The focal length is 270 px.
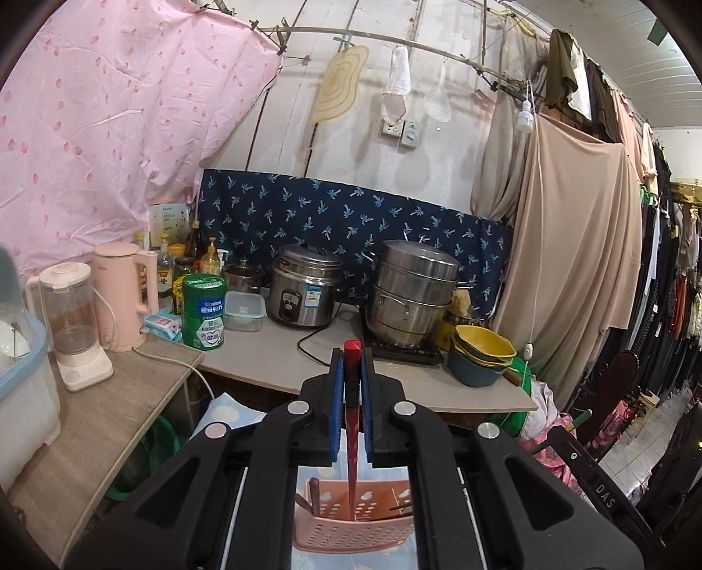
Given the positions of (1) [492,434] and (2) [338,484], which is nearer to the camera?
(1) [492,434]

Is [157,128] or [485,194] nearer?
[157,128]

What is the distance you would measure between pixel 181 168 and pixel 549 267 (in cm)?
161.3

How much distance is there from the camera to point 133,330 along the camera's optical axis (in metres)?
0.49

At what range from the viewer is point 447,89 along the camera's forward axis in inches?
40.46

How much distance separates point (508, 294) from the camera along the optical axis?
105.5 cm

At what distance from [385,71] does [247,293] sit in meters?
1.19

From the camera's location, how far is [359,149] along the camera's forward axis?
111.2cm

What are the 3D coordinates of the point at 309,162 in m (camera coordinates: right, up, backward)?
(-0.191, 0.549, -1.116)

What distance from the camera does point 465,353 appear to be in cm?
77.3

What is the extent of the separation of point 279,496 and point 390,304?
786 millimetres

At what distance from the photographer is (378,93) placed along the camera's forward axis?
103.2cm

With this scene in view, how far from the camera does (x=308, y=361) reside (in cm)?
74.3

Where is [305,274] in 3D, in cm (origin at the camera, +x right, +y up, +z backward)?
(-14.9, 3.4, -86.2)

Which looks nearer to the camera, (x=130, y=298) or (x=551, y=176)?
(x=130, y=298)

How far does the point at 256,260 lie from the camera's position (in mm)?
1156

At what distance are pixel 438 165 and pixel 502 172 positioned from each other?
1.018ft

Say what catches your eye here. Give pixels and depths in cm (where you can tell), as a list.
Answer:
- rice cooker (305, 287): 85.9 cm
- pink perforated basket (361, 518)
- bench (263, 355): 71.2 cm
- red chopstick (352, 421): 11.5 cm
- steamer pot (414, 295): 79.4 cm
